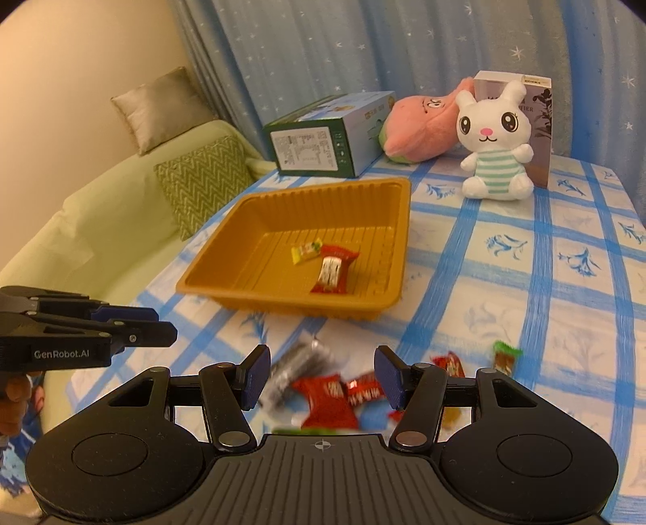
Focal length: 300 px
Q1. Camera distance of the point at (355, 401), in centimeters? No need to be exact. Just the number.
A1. 24

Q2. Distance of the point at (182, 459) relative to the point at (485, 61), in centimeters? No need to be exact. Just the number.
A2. 80

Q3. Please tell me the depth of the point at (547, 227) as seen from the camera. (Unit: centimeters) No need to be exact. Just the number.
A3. 33

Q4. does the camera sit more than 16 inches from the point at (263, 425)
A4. No

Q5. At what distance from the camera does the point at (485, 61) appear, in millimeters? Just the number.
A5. 482

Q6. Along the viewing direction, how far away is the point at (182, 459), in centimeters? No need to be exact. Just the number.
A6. 5

